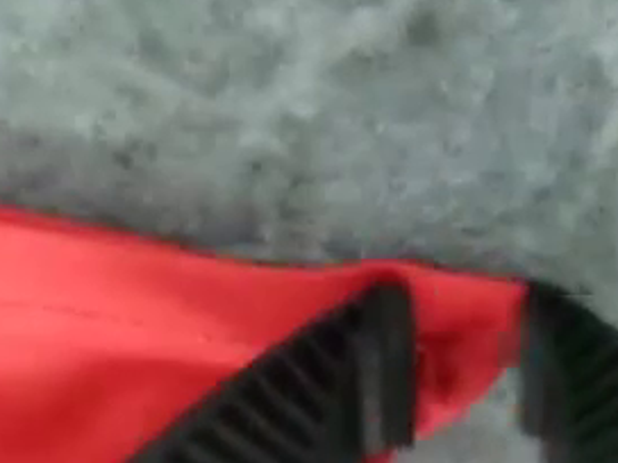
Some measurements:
Operator: What distance is the spot at x=196, y=371 from the camera at?
[A] 1.5in
[B] 5.5in
[C] 3.6in
[D] 2.3in
Robot: [B]
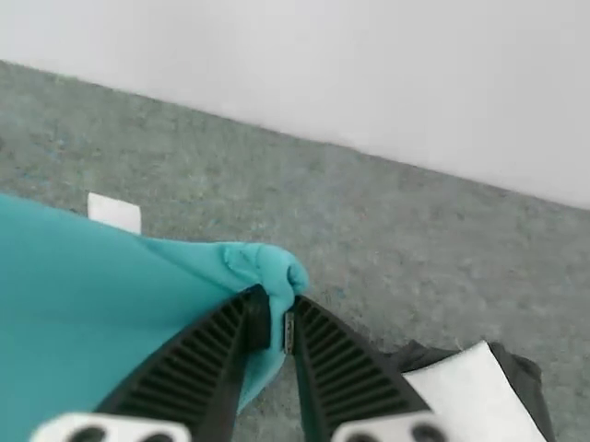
Operator: What distance is the spot at x=325, y=296 from the camera at?
[A] 7.7in
[B] 13.9in
Robot: [B]
